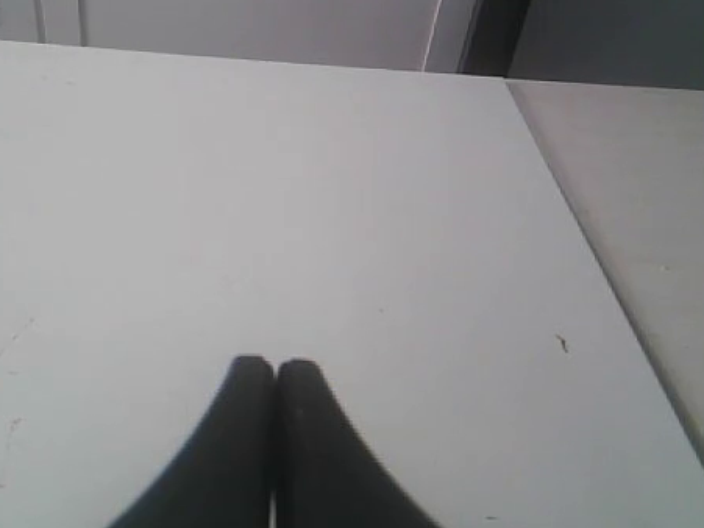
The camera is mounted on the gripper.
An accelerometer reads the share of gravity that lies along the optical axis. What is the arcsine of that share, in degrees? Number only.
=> 42
